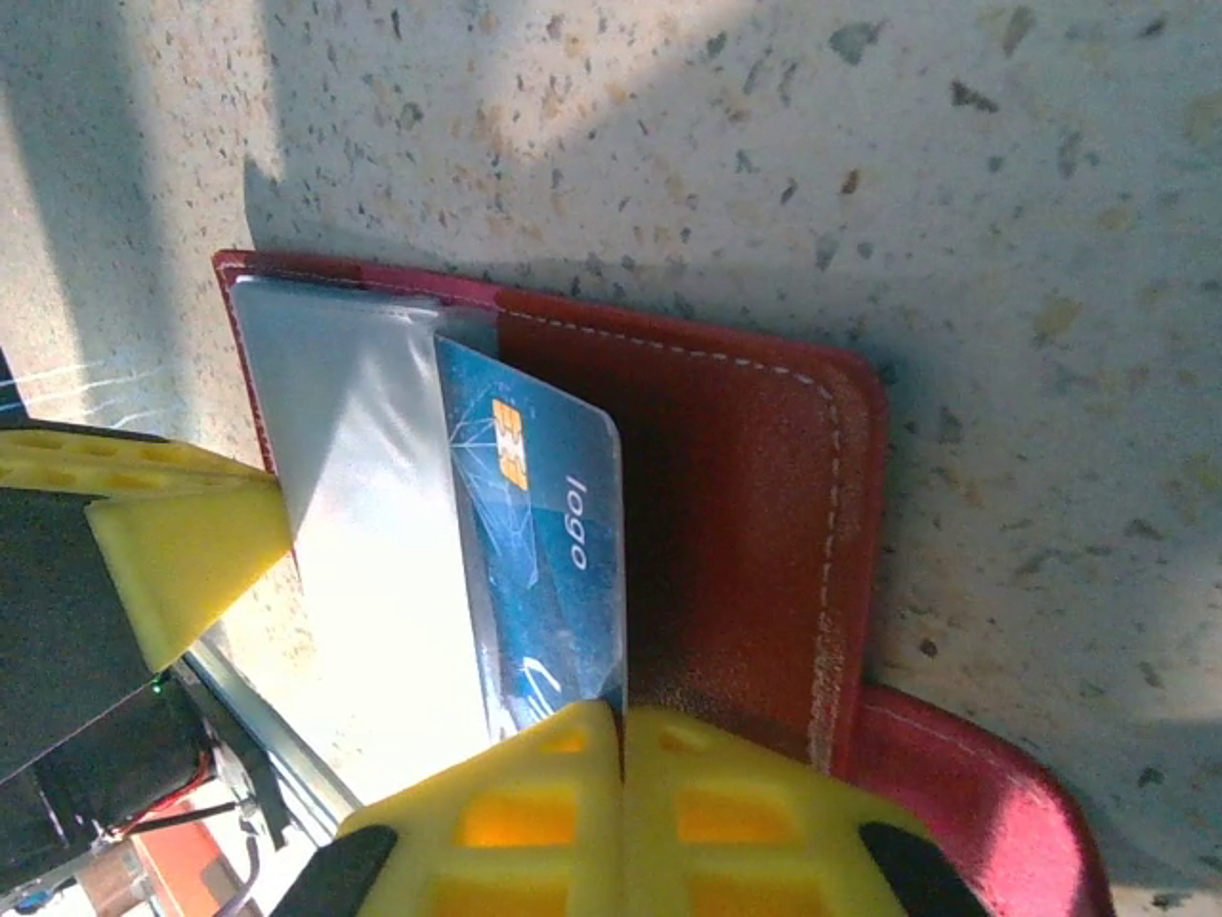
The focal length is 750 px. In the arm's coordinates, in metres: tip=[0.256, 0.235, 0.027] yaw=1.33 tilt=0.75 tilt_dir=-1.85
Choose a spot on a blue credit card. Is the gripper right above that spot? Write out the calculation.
Blue credit card: pixel (554, 545)
Going straight down, the gripper lands at: (684, 694)
Gap right in the image ≈ -0.015 m
Gap up in the image ≈ 0.021 m
Image right, in the arm's axes = (cos(yaw), sin(yaw)) = (cos(1.33), sin(1.33)) = (0.238, 0.971)
Image up, in the arm's axes = (-sin(yaw), cos(yaw)) = (-0.971, 0.238)
Move = gap right × image right + gap up × image up = -0.015 × (0.238, 0.971) + 0.021 × (-0.971, 0.238) = (-0.024, -0.010) m
Target = tip + move = (0.256, 0.235) + (-0.024, -0.010) = (0.232, 0.225) m
Length of the move = √((-0.024)² + (-0.010)²) = 0.026 m
Lined up (within 0.02 m)? 0.026 ≥ 0.02, so no
